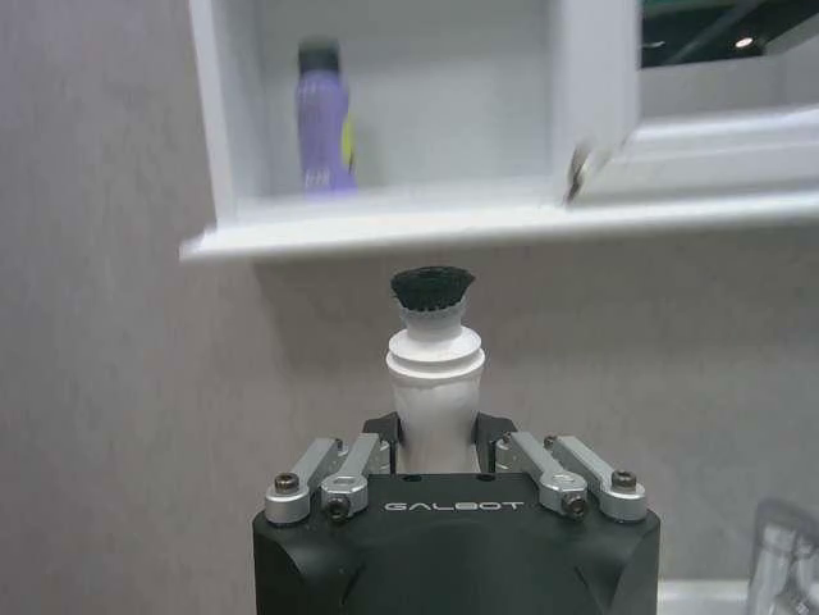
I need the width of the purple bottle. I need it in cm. Roughly 3.8 centimetres.
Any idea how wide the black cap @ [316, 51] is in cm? Roughly 3.0 centimetres.
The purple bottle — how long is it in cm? Roughly 11.5 centimetres.
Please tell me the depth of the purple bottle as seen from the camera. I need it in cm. Roughly 37.9 centimetres.
